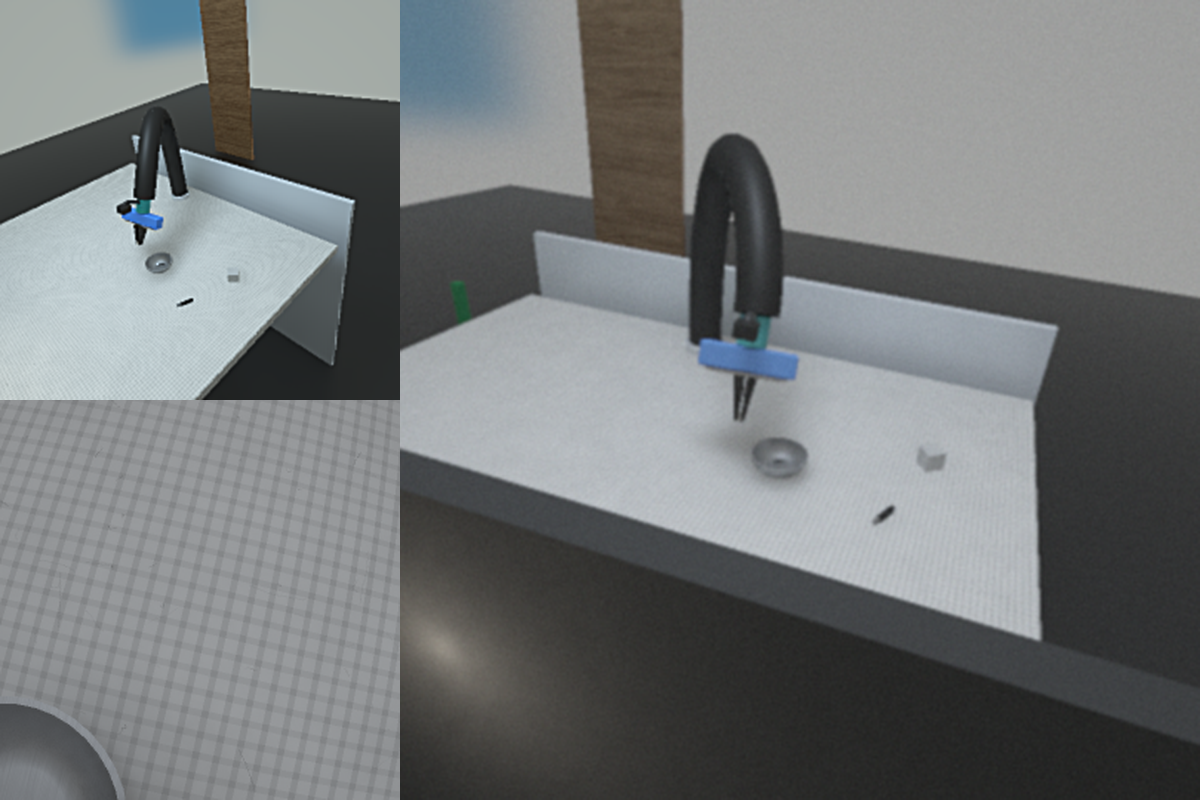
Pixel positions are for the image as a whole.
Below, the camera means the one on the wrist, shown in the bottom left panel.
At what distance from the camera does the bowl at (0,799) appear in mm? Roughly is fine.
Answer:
Roughly 216 mm.
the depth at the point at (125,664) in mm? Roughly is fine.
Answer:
Roughly 239 mm.
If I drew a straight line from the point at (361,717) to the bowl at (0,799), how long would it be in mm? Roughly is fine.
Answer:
Roughly 170 mm.
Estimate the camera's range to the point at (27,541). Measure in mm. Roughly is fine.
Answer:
Roughly 249 mm.
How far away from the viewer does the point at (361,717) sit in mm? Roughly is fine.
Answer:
Roughly 241 mm.
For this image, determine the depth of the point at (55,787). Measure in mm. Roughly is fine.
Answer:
Roughly 219 mm.
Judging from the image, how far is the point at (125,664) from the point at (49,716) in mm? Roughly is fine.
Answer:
Roughly 45 mm.
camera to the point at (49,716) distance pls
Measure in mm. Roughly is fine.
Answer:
Roughly 207 mm.
